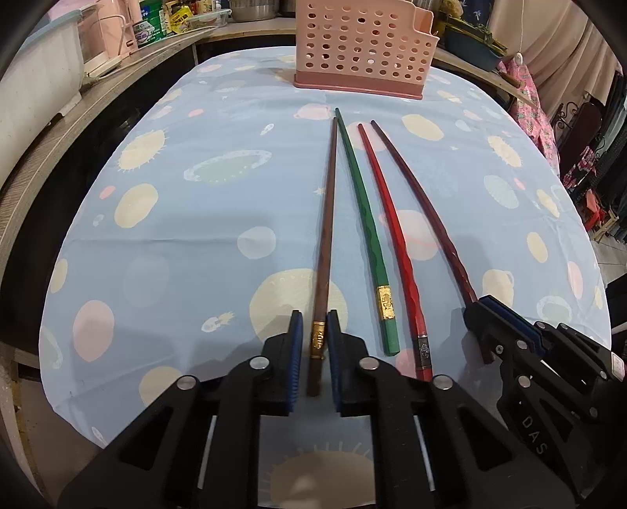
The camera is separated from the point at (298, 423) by 4.0 inches.
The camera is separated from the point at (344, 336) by 3.9 inches.
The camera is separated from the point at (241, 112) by 8.9 inches.
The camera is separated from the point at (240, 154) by 7.5 inches.
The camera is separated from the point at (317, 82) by 10.1 inches.
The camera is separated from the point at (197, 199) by 6.5 inches.
